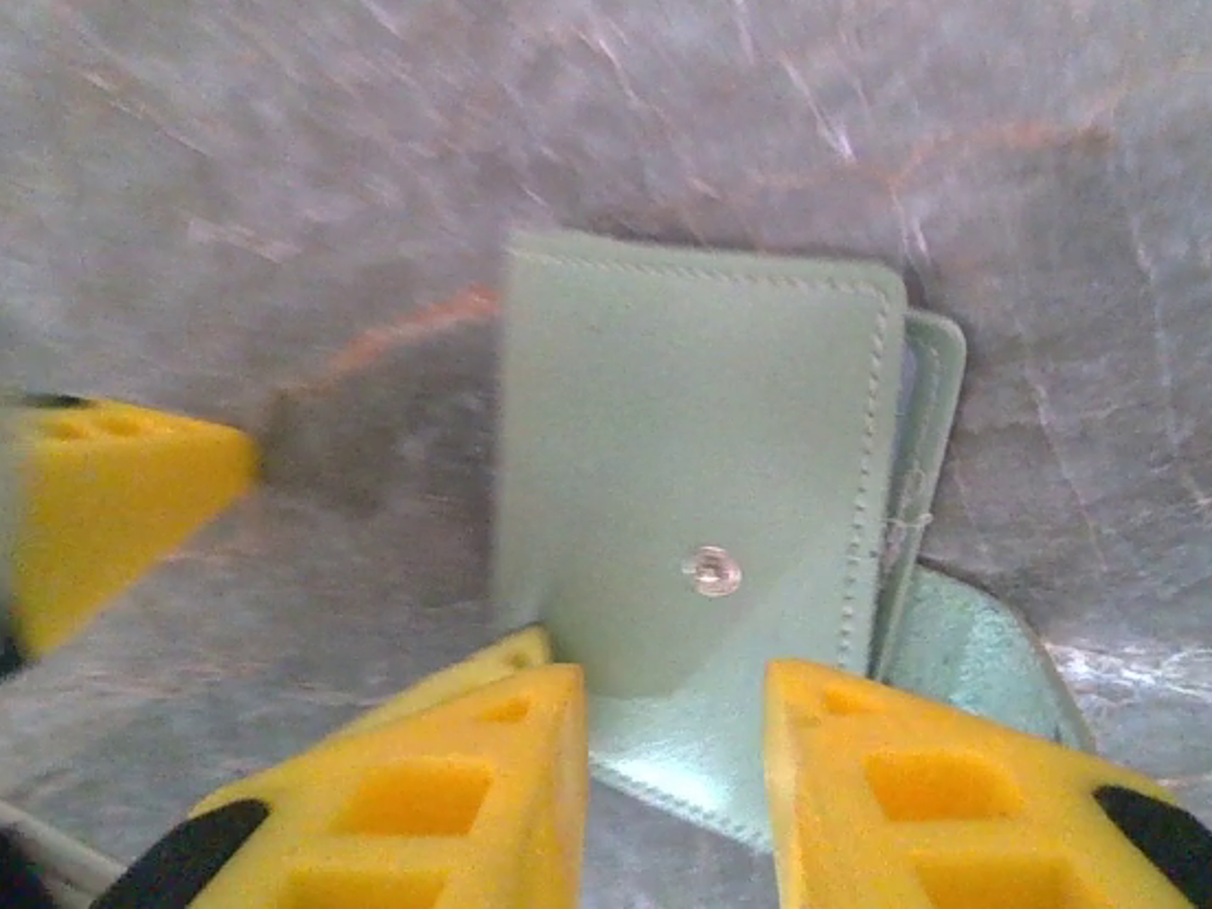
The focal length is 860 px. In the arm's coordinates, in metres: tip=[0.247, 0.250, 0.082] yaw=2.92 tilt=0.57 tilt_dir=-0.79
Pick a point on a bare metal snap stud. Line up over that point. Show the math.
Bare metal snap stud: at (714, 574)
Going straight down, the gripper lands at: (820, 553)
Offset right in the image ≈ -0.018 m
Offset up in the image ≈ -0.007 m
Image right, in the arm's axes = (cos(yaw), sin(yaw)) = (cos(2.92), sin(2.92)) = (-0.976, 0.220)
Image up, in the arm's axes = (-sin(yaw), cos(yaw)) = (-0.220, -0.976)
Move = offset right · image right + offset up · image up = -0.018 · (-0.976, 0.220) + (-0.007) · (-0.220, -0.976) = (0.019, 0.003) m
Goal = tip + move = (0.247, 0.250) + (0.019, 0.003) = (0.266, 0.253) m
Distance to move = √(0.019² + 0.003²) = 0.019 m
Lined up before moving (within 0.02 m)? 0.019 < 0.02, so yes
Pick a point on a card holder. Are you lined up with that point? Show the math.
Card holder: at (699, 398)
Going straight down, the gripper lands at: (820, 553)
Offset right in the image ≈ -0.019 m
Offset up in the image ≈ 0.023 m
Image right, in the arm's axes = (cos(yaw), sin(yaw)) = (cos(2.92), sin(2.92)) = (-0.976, 0.220)
Image up, in the arm's axes = (-sin(yaw), cos(yaw)) = (-0.220, -0.976)
Move = offset right · image right + offset up · image up = -0.019 · (-0.976, 0.220) + 0.023 · (-0.220, -0.976) = (0.013, -0.027) m
Goal = tip + move = (0.247, 0.250) + (0.013, -0.027) = (0.260, 0.223) m
Distance to move = √(0.013² + (-0.027)²) = 0.030 m
Lined up (within 0.02 m)? 0.030 ≥ 0.02, so no
